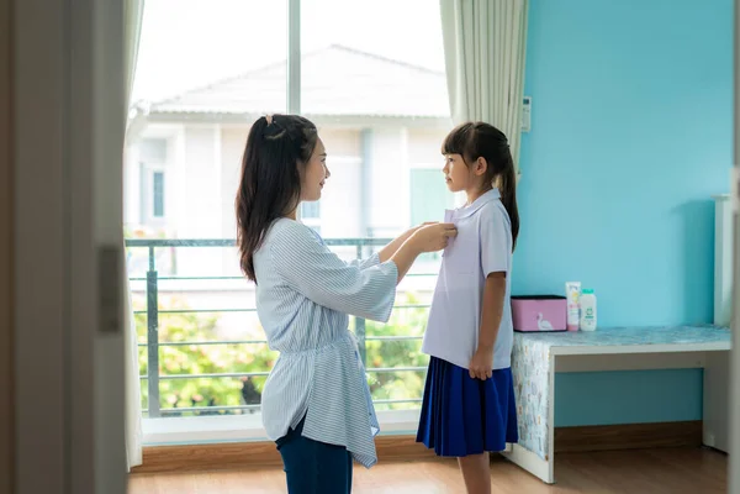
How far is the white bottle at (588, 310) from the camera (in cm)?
356.1
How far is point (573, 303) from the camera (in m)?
3.543
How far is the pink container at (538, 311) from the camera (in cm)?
346.3
